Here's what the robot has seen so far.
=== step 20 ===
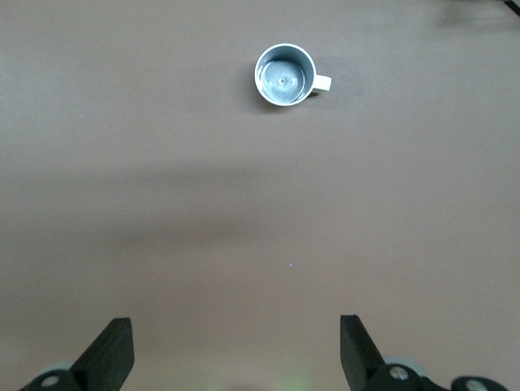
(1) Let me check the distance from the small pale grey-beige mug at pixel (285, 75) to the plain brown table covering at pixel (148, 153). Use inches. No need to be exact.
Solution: 10 inches.
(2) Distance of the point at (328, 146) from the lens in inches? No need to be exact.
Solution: 23 inches.
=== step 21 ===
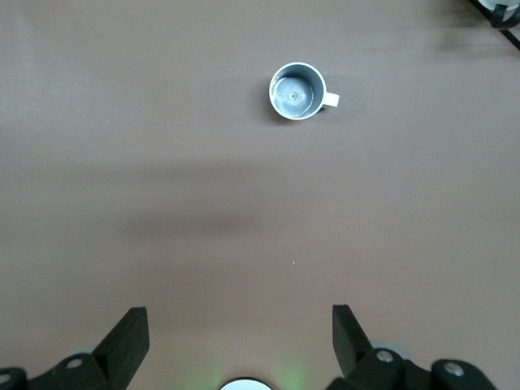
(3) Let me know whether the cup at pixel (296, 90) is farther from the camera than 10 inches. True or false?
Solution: True.
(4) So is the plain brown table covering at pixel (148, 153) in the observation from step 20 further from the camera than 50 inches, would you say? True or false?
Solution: False.
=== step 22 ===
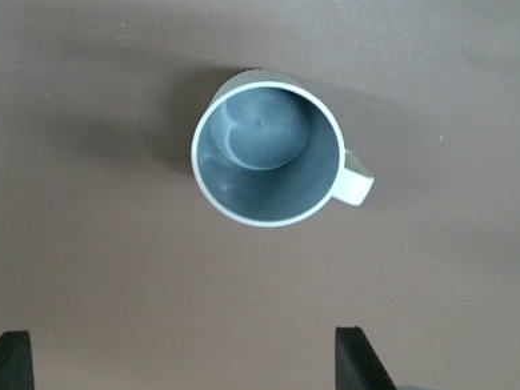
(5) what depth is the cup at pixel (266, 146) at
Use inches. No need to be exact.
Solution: 15 inches.
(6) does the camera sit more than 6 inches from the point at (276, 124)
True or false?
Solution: True.
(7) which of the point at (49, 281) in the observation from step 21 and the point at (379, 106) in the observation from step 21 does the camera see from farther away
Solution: The point at (49, 281) in the observation from step 21.
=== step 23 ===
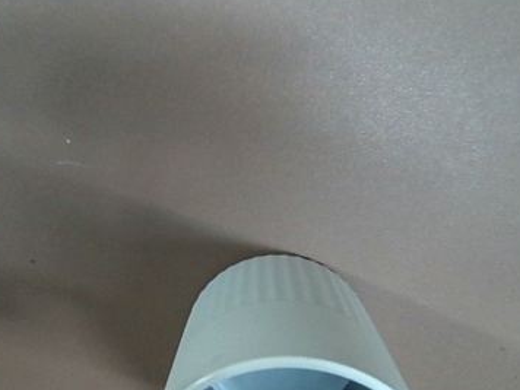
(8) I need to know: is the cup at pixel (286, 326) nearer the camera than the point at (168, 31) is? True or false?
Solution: True.
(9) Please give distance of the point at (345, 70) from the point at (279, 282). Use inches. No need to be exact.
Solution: 3 inches.
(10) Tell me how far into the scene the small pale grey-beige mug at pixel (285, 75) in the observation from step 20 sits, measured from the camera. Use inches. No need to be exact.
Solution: 22 inches.
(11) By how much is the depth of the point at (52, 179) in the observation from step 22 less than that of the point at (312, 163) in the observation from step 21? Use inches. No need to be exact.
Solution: 8 inches.
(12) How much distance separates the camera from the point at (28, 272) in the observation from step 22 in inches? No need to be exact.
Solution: 16 inches.
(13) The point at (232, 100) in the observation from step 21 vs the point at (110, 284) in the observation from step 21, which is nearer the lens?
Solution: The point at (232, 100) in the observation from step 21.
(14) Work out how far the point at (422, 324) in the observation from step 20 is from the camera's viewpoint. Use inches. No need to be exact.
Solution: 26 inches.
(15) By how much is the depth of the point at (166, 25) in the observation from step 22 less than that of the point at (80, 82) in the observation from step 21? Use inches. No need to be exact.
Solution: 8 inches.
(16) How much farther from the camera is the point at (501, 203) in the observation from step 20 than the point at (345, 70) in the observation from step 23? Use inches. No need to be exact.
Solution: 15 inches.
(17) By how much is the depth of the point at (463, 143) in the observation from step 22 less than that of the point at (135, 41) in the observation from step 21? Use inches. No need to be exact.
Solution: 6 inches.
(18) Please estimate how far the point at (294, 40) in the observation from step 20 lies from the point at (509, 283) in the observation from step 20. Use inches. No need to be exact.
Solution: 23 inches.
